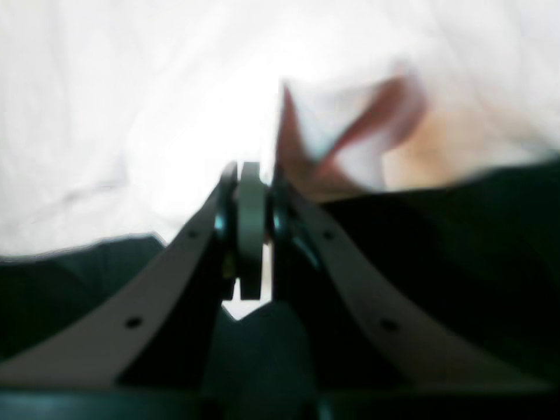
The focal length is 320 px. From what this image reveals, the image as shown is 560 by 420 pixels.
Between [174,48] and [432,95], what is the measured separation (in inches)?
5.66

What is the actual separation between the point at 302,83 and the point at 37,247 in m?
0.360

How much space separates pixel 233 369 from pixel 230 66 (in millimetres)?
198

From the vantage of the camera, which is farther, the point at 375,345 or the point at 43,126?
the point at 43,126

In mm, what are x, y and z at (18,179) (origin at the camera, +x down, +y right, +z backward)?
(-33, -284, -327)

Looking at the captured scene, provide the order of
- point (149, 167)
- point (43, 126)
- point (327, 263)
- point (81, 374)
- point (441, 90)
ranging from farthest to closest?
point (43, 126) → point (149, 167) → point (441, 90) → point (327, 263) → point (81, 374)

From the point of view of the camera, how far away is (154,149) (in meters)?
0.198

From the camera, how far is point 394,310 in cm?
6.3

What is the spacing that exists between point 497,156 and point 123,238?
0.250 meters

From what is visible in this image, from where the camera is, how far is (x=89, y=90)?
233mm

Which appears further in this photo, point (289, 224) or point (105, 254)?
point (105, 254)

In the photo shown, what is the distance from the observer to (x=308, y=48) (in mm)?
146

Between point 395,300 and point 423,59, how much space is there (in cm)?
10.4

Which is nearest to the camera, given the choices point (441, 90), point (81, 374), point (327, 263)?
point (81, 374)

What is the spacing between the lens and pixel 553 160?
116 mm

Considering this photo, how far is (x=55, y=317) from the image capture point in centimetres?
36.3

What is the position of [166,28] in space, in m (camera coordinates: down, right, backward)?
(-0.107, -0.067, -0.185)

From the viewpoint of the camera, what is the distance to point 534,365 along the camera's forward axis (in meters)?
0.133

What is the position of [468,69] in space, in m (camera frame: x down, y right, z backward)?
(-0.052, 0.069, -0.121)

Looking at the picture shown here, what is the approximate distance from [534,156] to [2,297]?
0.614 metres

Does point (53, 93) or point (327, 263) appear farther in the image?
point (53, 93)

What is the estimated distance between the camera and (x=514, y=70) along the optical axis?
0.378ft

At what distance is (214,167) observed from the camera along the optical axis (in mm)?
178
